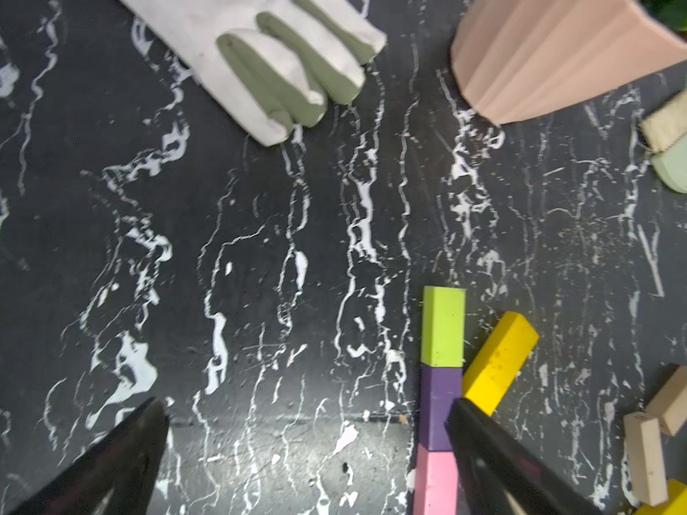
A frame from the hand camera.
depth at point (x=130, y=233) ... 7.2 in
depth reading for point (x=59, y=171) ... 6.7 in
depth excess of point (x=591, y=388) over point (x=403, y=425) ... 2.9 in
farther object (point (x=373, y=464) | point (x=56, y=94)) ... point (x=373, y=464)
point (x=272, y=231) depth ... 8.5 in
